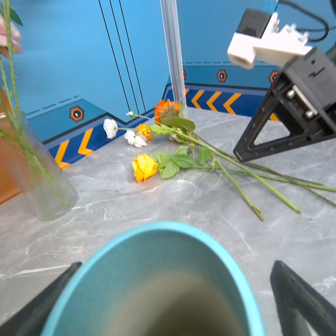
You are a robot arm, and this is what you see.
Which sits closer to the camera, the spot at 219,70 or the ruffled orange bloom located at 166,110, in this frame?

the ruffled orange bloom located at 166,110

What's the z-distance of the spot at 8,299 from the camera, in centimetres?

~30.5 cm

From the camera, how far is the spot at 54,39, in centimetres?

~50.7 cm

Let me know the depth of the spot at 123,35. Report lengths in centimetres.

~63.2 cm

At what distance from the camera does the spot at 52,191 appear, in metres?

~0.408 m

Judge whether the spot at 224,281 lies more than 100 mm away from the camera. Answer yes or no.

no

